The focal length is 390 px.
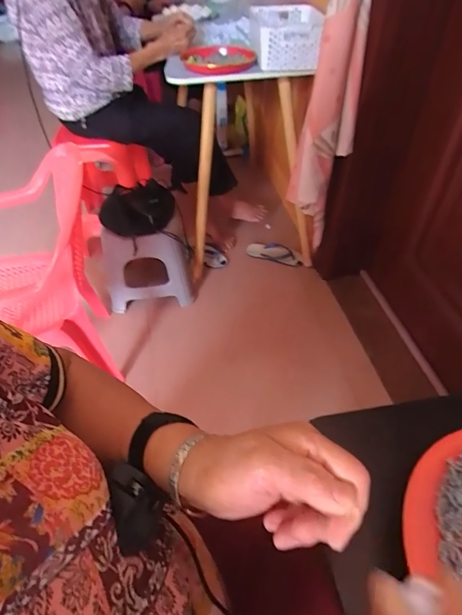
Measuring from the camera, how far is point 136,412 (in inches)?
13.47

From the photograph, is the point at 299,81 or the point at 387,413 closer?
the point at 387,413

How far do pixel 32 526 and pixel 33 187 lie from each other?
3.257 ft

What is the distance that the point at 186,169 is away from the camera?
156.8cm

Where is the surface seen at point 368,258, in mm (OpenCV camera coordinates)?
(576, -205, 1644)

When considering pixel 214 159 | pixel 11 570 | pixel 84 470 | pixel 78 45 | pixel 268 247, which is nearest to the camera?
pixel 11 570

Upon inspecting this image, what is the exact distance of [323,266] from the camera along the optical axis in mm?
1763

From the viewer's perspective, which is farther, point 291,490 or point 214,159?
point 214,159

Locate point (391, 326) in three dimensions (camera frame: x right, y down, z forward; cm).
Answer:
(63.8, 7.5, 156.5)

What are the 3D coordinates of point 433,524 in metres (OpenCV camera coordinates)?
(0.146, 0.157, 0.285)

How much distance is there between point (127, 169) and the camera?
4.714 ft

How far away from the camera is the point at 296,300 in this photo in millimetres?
1461

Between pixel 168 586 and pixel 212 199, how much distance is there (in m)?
1.532

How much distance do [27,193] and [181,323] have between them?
0.623 m

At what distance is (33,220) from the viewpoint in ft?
4.589

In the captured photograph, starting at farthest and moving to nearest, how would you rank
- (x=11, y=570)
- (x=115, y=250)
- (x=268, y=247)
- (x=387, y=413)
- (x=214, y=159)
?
(x=268, y=247)
(x=214, y=159)
(x=115, y=250)
(x=387, y=413)
(x=11, y=570)

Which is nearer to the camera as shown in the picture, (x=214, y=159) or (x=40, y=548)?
(x=40, y=548)

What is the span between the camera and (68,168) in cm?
90.9

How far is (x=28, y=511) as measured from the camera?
0.686 ft

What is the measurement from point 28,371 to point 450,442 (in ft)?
1.091

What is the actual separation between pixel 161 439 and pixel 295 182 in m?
1.187

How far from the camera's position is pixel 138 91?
1684mm

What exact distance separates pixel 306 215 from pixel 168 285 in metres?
0.578
